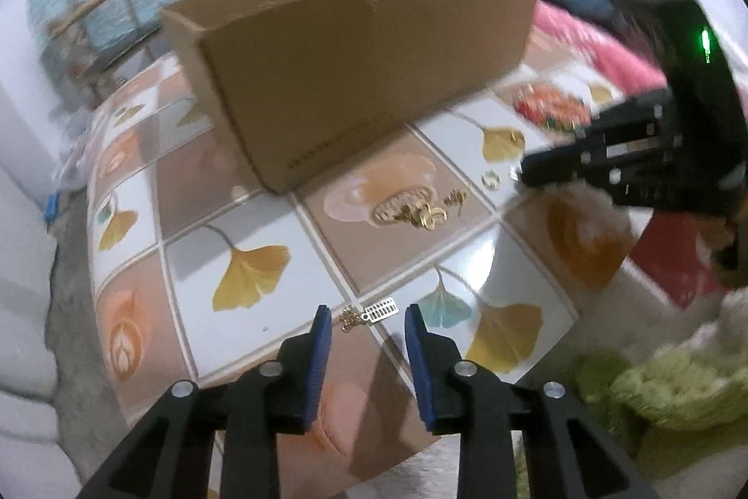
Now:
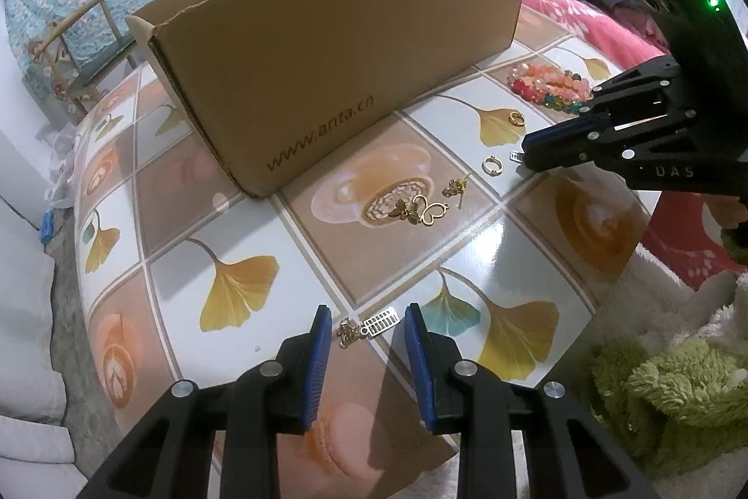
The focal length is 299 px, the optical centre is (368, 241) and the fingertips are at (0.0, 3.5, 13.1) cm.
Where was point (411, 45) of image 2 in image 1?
[426, 64]
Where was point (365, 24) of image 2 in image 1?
[386, 44]
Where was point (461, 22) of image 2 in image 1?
[474, 45]
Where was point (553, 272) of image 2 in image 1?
[540, 279]
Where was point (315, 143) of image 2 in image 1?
[331, 148]
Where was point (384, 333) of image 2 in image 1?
[383, 321]
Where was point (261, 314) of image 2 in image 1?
[271, 297]
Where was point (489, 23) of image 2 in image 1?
[500, 47]
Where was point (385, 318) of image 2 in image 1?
[385, 307]
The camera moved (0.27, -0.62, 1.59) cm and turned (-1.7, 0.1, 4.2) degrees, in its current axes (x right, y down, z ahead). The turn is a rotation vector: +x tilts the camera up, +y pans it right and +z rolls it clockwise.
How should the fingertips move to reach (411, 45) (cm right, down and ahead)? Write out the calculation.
In image 1: (426, 64)
Lens distortion: too large to triangulate
Estimated depth: about 15.1 cm
Right of the camera: about 2.6 cm
Down from the camera: about -11.8 cm
Offset = (right, down, depth) - fingertips = (2.6, -11.8, 15.1) - (0.0, 3.5, 13.1) = (2.6, -15.3, 2.0) cm
Between the fingers? no
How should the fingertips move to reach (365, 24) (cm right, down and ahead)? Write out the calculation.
In image 1: (386, 44)
Lens distortion: too large to triangulate
Estimated depth: about 11.9 cm
Right of the camera: about -0.2 cm
Down from the camera: about -10.6 cm
Offset = (right, down, depth) - fingertips = (-0.2, -10.6, 11.9) - (0.0, 3.5, 13.1) = (-0.2, -14.1, -1.2) cm
Between the fingers? no
